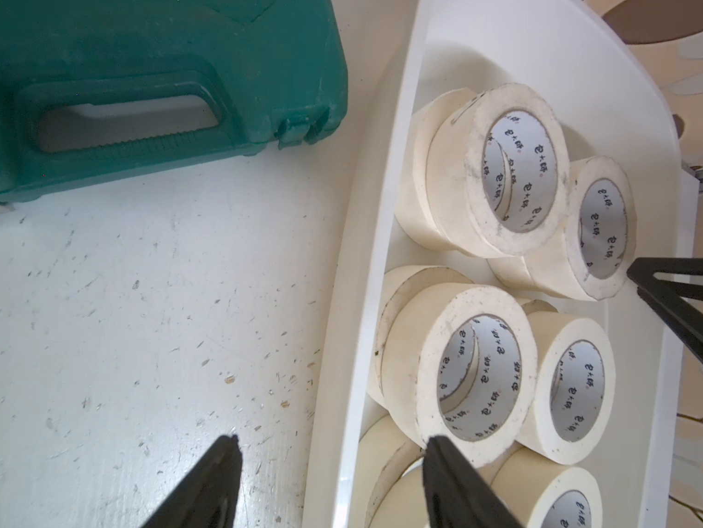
From the camera's perspective, should a hand pushing the art tape roll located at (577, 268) sideways toward the gripper start on its left or right side?
[1] left
[2] right
2
Suppose the picture is rotated 270 degrees clockwise. Is the art tape roll then in the bottom or top half?
[1] bottom
[2] top
2
